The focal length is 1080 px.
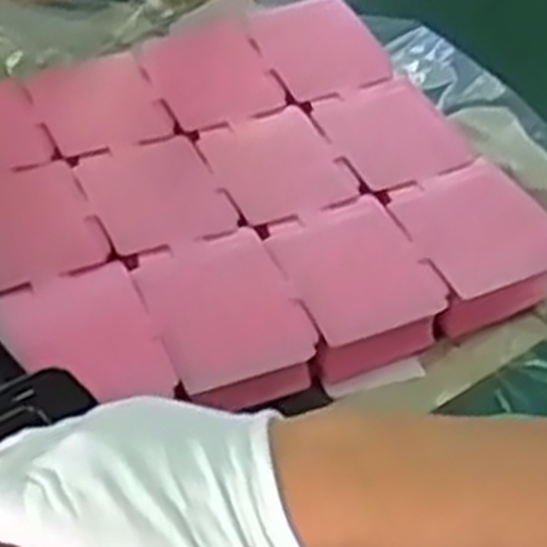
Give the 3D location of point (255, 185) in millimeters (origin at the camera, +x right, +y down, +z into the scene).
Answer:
(-11, -54, 681)

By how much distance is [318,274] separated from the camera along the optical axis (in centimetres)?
62.2

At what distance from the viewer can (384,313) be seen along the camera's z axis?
0.607m

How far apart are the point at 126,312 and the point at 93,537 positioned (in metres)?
0.229

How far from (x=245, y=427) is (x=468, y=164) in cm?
34.3

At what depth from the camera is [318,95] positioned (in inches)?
29.92

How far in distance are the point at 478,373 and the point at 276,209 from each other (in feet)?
0.513

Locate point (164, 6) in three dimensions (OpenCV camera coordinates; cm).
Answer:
(-9.5, -23.0, 96.8)

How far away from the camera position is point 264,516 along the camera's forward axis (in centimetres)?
37.2

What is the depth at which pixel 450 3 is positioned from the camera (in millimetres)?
1061

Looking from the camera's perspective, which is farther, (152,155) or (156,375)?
(152,155)

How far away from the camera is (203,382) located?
567 mm

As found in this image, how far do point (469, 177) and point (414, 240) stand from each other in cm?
6.5

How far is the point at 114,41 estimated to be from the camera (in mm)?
875

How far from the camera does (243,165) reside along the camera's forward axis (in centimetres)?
69.5

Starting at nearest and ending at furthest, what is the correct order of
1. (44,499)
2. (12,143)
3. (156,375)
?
(44,499) → (156,375) → (12,143)

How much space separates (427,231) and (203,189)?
0.458 ft

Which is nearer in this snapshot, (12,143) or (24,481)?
(24,481)

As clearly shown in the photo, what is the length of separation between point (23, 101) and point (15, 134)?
3.9 centimetres

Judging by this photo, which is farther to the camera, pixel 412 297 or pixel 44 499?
pixel 412 297

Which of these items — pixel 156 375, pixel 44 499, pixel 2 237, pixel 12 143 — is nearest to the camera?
pixel 44 499

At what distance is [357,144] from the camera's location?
2.350 ft

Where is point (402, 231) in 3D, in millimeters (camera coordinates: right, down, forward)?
(77, -25, 654)
